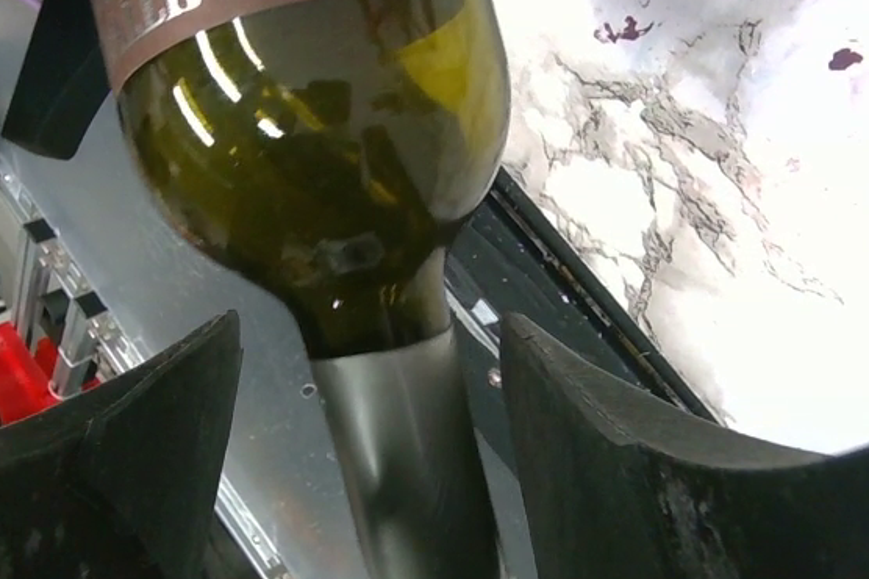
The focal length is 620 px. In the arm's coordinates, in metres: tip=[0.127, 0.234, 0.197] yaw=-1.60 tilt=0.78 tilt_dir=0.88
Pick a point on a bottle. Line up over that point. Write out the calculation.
Bottle: at (296, 19)
Where the gripper would land: (631, 152)
Error right in the picture: about 0.016 m (as if seen from straight overhead; perspective puts the point's pixel left of the landing spot)
Error up in the picture: about 0.072 m
Picture right, in the arm's axes = (cos(yaw), sin(yaw)) = (cos(-1.60), sin(-1.60)) = (-0.029, -1.000)
Picture up, in the arm's axes = (-sin(yaw), cos(yaw)) = (1.000, -0.029)
Move = error right * picture right + error up * picture up = 0.016 * (-0.029, -1.000) + 0.072 * (1.000, -0.029) = (0.072, -0.018) m
Goal = tip + move = (0.127, 0.234) + (0.072, -0.018) = (0.199, 0.216) m
Distance to move = sqrt(0.072^2 + (-0.018)^2) = 0.074 m
Lined up before moving (within 0.02 m)? 0.074 >= 0.02, so no
